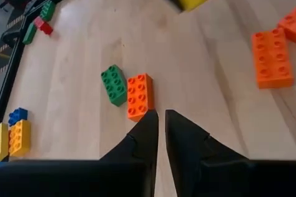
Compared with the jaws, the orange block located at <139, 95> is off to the left.
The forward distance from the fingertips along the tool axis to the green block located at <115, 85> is 20.0 centimetres.
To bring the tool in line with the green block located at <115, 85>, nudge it left.
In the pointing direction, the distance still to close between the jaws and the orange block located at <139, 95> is 16.0 centimetres.
